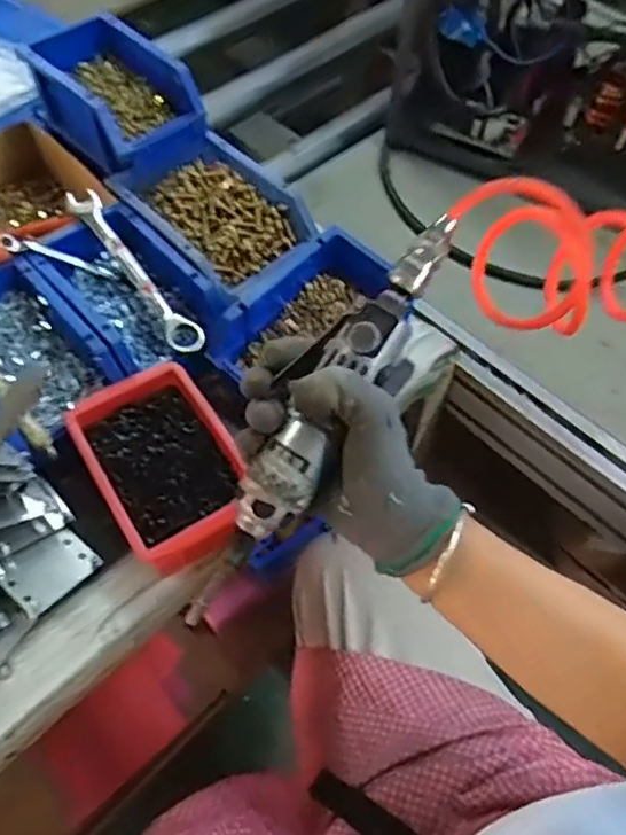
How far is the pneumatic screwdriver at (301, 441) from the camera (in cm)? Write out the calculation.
Opposite edges: (448, 215), (187, 624)
Real span across the line of sight ≈ 27.9 cm
Apparent span = √((448 - 187)² + (624 - 215)²) = 485 px
Focal length ≈ 670 px
Distance = focal length × real span / apparent span = 670 × 27.9 / 485 = 38.5 cm
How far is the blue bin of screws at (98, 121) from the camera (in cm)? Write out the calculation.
Opposite edges: (69, 26), (131, 167)
Real span across the line of sight ≈ 14.9 cm
Apparent span = √((131 - 69)² + (167 - 26)²) = 154 px
Distance = focal length × real span / apparent span = 670 × 14.9 / 154 = 64.8 cm
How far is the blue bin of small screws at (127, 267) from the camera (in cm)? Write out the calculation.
Opposite edges: (63, 198), (206, 342)
Real span across the line of sight ≈ 17.7 cm
Apparent span = √((206 - 63)² + (342 - 198)²) = 203 px
Distance = focal length × real span / apparent span = 670 × 17.7 / 203 = 58.4 cm
